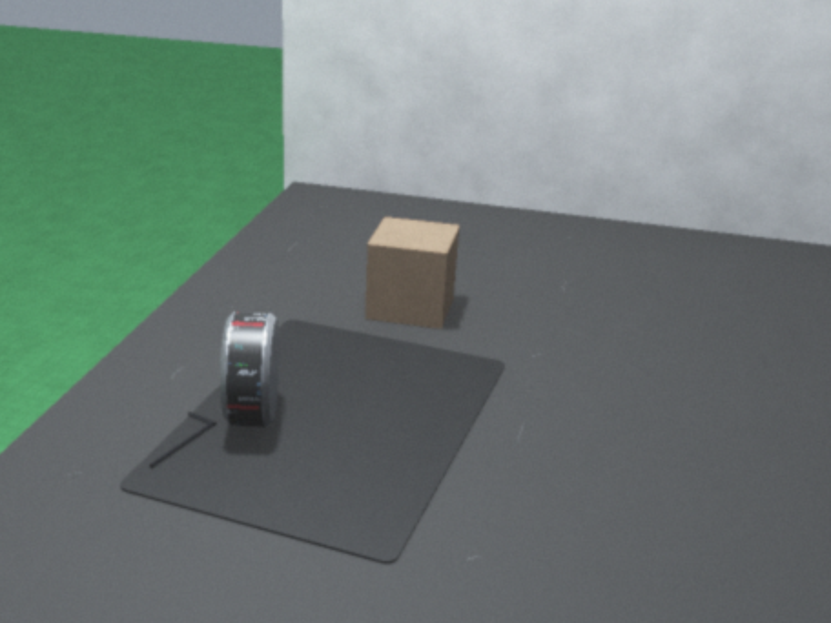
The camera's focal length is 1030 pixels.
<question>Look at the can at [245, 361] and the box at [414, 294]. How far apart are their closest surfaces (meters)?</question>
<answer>Around 0.154 meters</answer>
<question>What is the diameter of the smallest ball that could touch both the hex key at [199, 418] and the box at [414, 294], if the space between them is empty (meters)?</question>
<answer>Around 0.221 meters</answer>
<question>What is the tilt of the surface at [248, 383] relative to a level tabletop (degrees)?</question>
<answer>Around 75°</answer>
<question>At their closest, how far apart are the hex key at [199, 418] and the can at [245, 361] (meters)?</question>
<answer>Around 0.009 meters</answer>
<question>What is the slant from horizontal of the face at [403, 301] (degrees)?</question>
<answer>Around 90°</answer>
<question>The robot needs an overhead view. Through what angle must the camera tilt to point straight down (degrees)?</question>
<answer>Around 64°</answer>
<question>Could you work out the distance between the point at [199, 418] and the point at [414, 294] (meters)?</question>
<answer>Around 0.245 meters</answer>
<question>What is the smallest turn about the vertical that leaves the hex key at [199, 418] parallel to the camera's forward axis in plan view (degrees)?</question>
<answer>Around 28°</answer>
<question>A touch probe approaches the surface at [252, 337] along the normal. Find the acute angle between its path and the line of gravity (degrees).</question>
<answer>Around 28°</answer>
